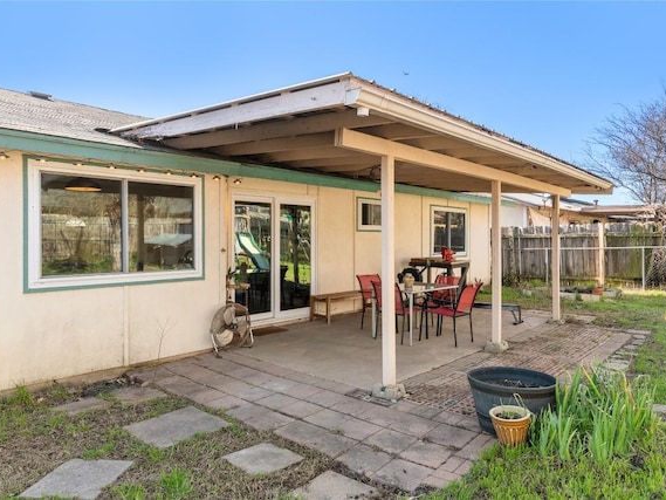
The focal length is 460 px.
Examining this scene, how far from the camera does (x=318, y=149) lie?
4.83 meters

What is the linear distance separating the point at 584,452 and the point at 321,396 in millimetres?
2125

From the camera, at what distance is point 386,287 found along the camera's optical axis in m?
4.27

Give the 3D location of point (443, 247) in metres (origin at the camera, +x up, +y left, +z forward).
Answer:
(0.06, -2.63, 11.01)

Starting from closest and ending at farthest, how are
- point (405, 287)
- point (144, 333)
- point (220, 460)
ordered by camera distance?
1. point (220, 460)
2. point (144, 333)
3. point (405, 287)

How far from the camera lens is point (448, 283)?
7557 mm

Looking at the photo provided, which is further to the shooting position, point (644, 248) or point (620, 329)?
point (644, 248)

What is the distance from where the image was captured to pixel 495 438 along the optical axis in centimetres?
334

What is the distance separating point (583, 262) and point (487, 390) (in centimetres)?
1127

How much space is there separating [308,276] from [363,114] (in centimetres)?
490

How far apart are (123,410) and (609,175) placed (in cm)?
1764

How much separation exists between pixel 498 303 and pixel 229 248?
3.72 m

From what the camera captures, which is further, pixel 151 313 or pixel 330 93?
pixel 151 313

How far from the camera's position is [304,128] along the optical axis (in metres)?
3.83

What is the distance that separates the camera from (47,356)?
173 inches

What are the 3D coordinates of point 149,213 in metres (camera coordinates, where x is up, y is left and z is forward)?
(0.42, 2.11, 5.23)

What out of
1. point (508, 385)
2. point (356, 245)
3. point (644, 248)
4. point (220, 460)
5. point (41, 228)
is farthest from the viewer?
point (644, 248)

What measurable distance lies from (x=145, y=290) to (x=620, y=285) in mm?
12440

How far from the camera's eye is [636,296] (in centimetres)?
1090

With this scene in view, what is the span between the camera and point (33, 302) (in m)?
4.31

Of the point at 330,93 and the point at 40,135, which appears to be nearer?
the point at 330,93

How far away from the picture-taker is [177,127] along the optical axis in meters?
4.61

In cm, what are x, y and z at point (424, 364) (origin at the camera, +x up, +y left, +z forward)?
(-131, -104, 524)
